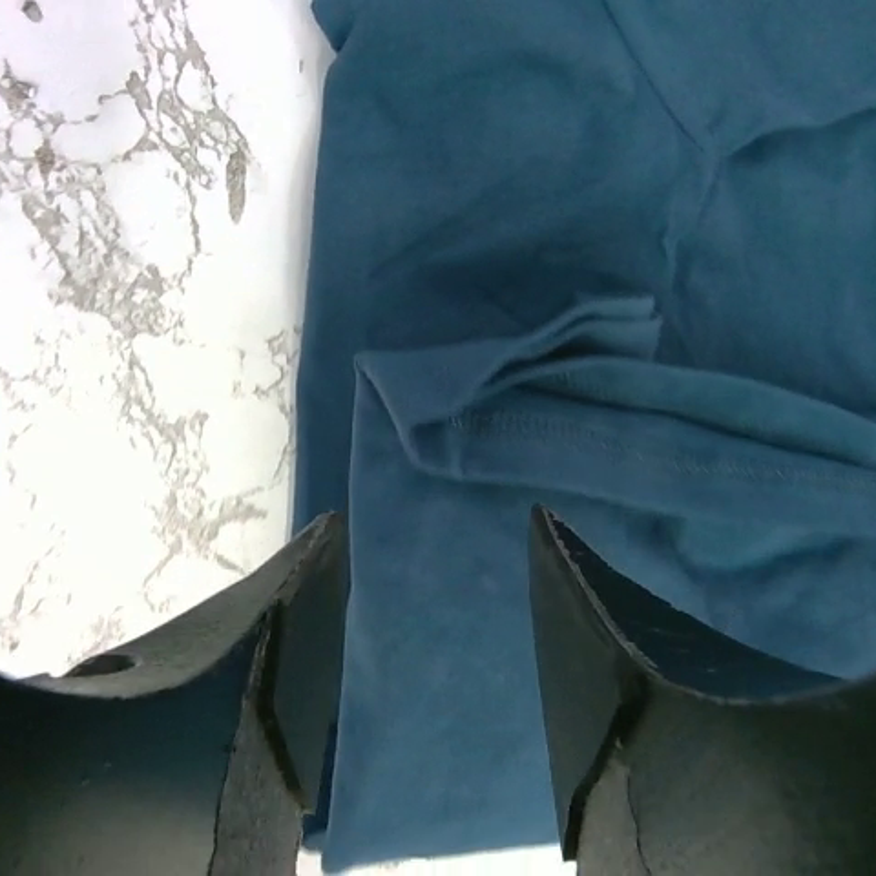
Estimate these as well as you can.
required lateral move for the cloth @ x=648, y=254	right
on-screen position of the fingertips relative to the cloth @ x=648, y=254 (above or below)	below
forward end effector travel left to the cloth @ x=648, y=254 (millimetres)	96
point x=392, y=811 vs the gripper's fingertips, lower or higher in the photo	lower
